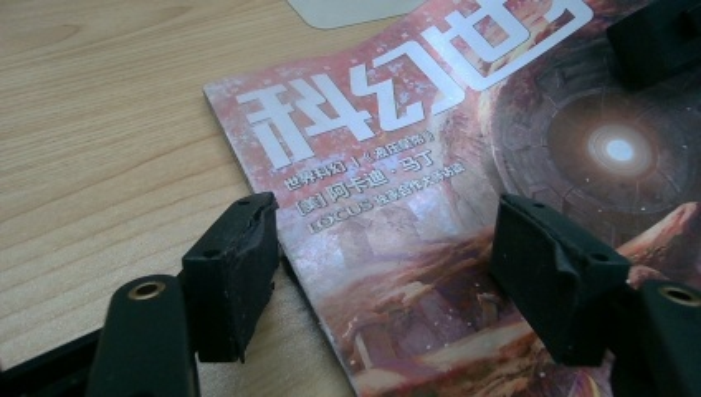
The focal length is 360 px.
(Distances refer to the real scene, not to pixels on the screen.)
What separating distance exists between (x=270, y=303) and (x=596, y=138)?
127 mm

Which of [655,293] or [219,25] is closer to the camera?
[655,293]

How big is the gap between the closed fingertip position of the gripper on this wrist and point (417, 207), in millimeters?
13

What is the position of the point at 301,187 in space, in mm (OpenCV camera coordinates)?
(-16, -4, 116)

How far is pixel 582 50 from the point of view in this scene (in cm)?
14.2

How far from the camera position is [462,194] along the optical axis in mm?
119

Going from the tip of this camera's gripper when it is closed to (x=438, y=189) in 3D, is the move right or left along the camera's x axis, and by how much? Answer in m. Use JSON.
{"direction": "right", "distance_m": 0.020}

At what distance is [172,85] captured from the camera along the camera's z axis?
14.9 cm

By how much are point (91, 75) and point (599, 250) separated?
185mm

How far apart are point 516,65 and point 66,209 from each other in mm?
170

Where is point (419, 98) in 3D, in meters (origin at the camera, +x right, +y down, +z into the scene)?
(0.027, -0.040, 0.144)

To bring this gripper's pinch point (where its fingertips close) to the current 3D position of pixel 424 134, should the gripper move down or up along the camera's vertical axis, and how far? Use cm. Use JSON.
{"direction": "up", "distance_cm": 3.1}

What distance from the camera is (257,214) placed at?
0.081 metres

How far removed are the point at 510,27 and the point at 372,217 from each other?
10.6 centimetres

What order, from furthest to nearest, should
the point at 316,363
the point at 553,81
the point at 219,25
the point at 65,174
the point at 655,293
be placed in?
the point at 219,25, the point at 553,81, the point at 65,174, the point at 316,363, the point at 655,293

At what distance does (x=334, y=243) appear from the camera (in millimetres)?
105

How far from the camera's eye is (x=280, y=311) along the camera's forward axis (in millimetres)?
99

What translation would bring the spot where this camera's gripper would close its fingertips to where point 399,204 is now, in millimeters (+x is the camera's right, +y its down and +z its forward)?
(6, -6, 1)

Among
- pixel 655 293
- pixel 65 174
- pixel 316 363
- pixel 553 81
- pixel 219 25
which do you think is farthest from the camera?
pixel 219 25

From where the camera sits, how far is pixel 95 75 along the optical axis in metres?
0.148

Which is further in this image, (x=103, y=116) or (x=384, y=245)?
(x=103, y=116)

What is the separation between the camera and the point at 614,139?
0.425 feet

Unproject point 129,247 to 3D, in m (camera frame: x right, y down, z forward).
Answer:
(-0.066, 0.014, 0.106)

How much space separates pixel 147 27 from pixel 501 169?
174 mm

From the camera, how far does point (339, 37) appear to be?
183 millimetres

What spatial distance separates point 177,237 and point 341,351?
2.38 inches

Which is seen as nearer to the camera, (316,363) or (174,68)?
(316,363)
